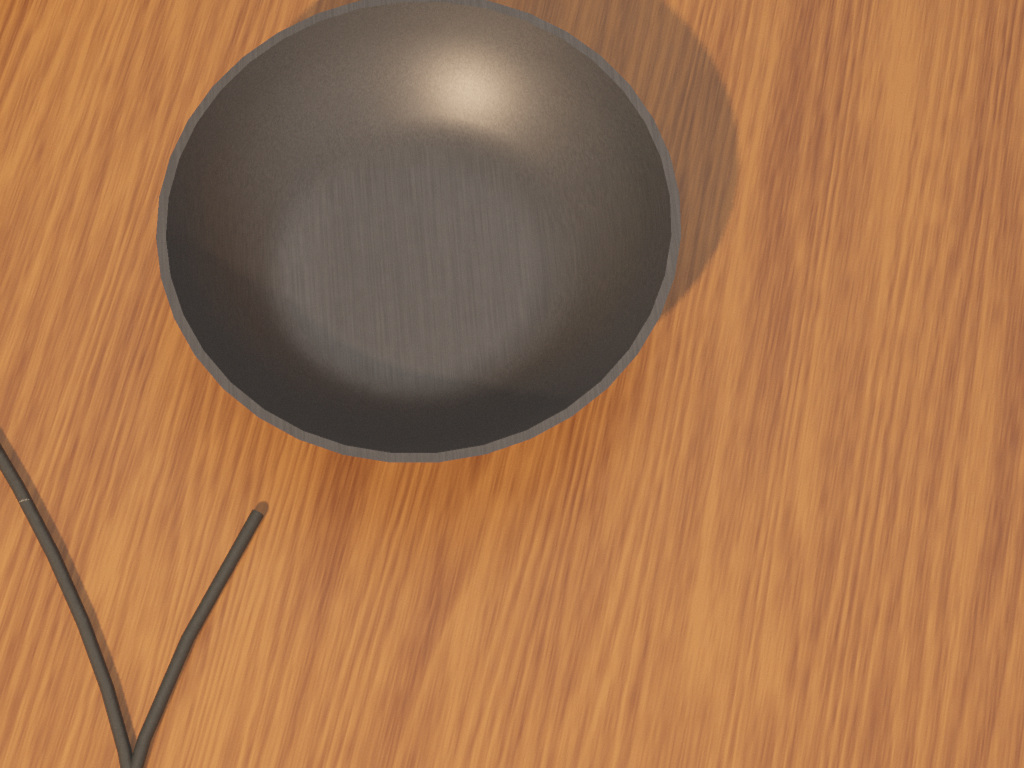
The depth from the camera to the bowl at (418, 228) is 64 cm.
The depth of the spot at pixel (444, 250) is 64 cm.
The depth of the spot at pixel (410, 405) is 61 cm.
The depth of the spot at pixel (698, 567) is 60 cm.
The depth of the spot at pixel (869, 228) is 64 cm.
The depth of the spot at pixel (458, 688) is 59 cm.
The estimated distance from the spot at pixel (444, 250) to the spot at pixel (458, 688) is 14 cm.
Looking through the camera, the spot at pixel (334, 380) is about 61 cm away.
